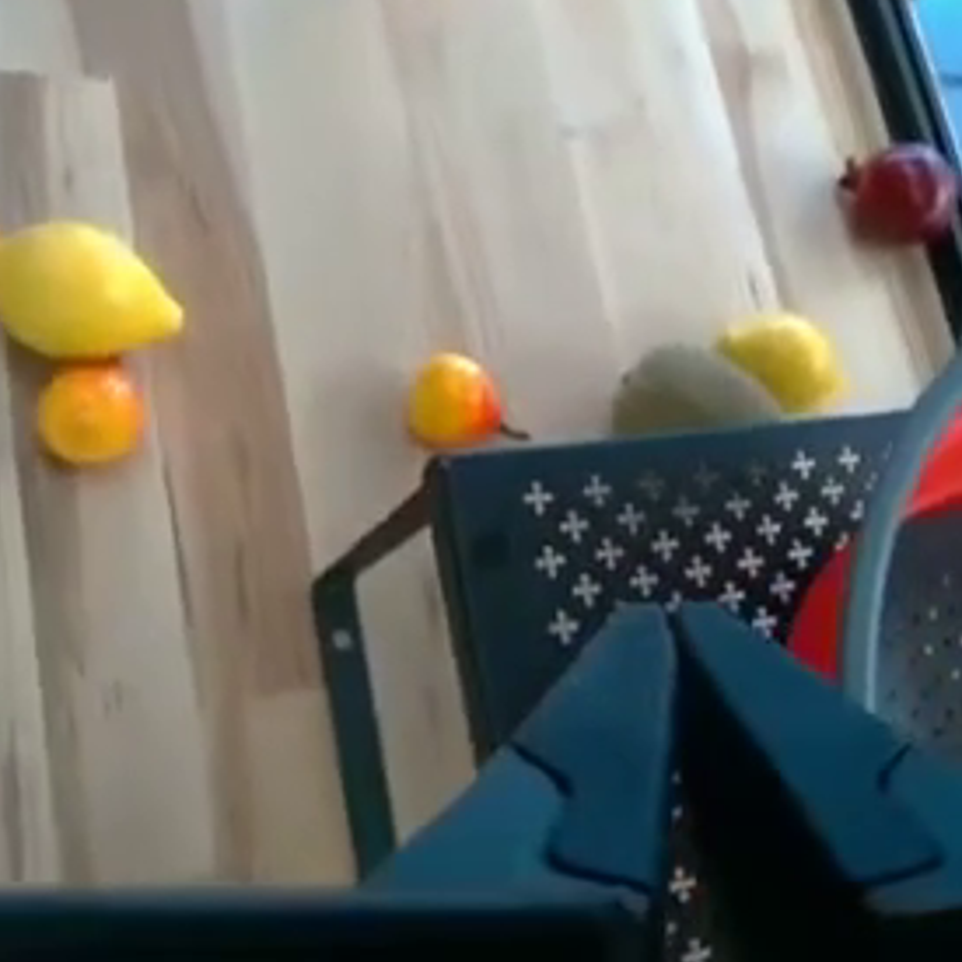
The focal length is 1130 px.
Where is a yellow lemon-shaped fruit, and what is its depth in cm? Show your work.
Position in the image: (778, 344)
Edges: (746, 320), (832, 397)
Apparent size = √((832 - 746)² + (397 - 320)²) = 115 px
True size ≈ 4.7 cm
Depth = focal length × true size / apparent size = 1130 × 4.7 / 115 = 46.2 cm
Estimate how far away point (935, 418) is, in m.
0.23
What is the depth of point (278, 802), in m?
0.36
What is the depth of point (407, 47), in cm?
46.2
